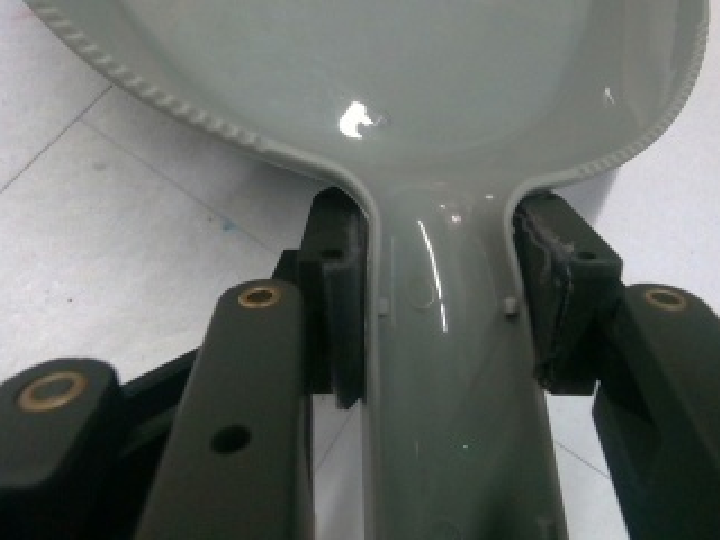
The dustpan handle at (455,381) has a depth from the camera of 8.3 cm.
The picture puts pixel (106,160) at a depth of 12.1 cm.
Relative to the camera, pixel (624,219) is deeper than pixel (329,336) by 6.3 cm.
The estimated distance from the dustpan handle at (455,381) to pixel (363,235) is 3.2 cm.
